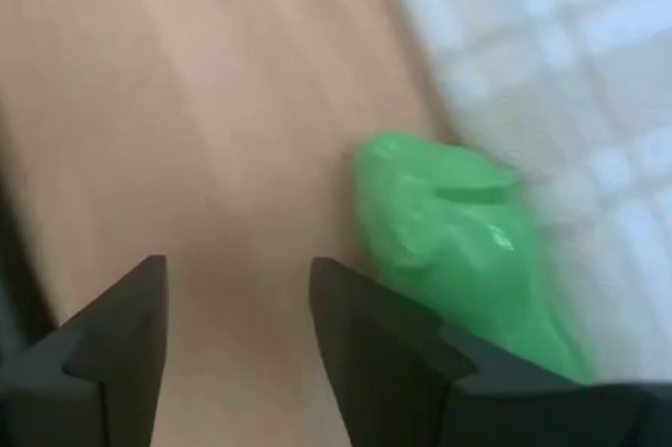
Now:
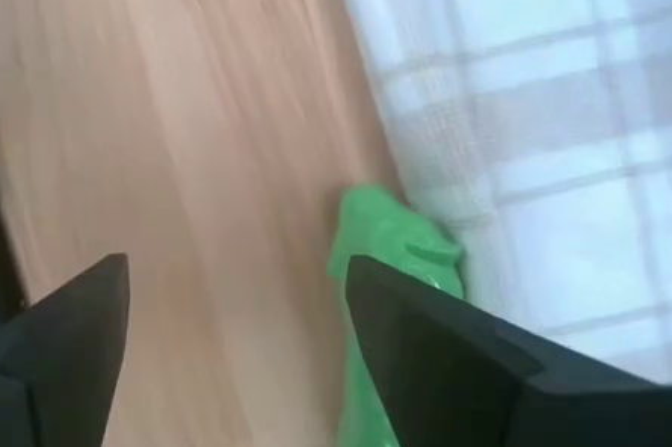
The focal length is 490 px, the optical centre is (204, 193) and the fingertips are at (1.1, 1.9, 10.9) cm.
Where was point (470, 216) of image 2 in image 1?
[559, 222]
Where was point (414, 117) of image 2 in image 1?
[482, 105]
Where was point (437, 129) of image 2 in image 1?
[514, 116]
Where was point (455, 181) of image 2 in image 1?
[539, 180]
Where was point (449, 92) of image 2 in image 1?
[520, 70]
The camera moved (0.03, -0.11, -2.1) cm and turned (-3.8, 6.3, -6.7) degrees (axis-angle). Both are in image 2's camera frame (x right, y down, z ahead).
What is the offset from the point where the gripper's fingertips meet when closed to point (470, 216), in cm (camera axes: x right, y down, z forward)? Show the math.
Same point in image 1: (559, 222)
Lens distortion: small
With the camera's turn undone = (559, 222) rotated by (3.8, -6.3, 6.7) degrees = (478, 224)
Disparity in x = 478 − 470 = 8 px, too small to triangulate
Estimated depth ≈ 12.1 cm
Right of the camera = (x − centre x) × depth ÷ focal length = (470 − 204) × 12.1 ÷ 490 = 6.6 cm
Down from the camera = (y − centre y) × depth ÷ focal length = (216 − 193) × 12.1 ÷ 490 = 0.6 cm
From the fingertips = (right, down, depth) − fingertips = (6.6, 0.6, 12.1) − (1.1, 1.9, 10.9) = (5.5, -1.3, 1.2) cm
If I closed now, would that point be between the fingertips? no
